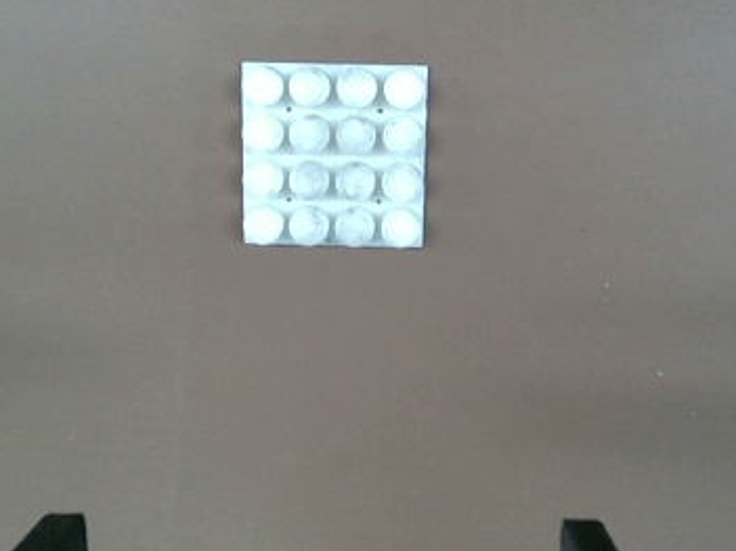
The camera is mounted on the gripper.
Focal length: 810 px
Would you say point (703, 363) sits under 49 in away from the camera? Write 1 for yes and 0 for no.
1
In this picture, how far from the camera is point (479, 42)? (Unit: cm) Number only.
55.1
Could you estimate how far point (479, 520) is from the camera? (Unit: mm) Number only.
632
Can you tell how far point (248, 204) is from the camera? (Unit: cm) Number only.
57.5
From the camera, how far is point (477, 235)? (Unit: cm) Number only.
58.2
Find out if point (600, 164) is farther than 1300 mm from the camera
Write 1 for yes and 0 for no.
0
